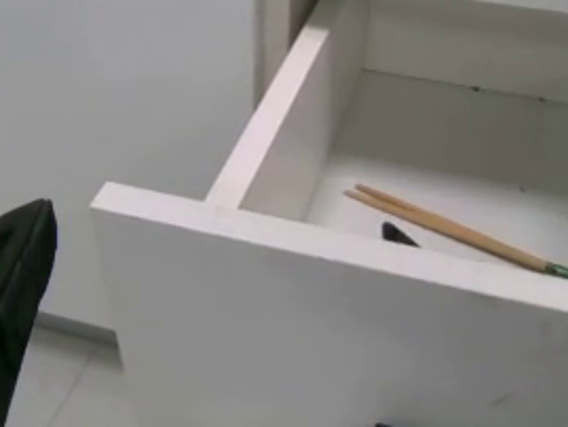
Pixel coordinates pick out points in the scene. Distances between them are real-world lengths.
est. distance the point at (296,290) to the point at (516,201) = 0.333 m
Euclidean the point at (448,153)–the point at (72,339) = 0.512 m
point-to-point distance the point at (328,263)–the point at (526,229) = 0.321 m
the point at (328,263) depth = 0.266 m
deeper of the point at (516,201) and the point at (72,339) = the point at (72,339)
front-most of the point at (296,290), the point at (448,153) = the point at (296,290)
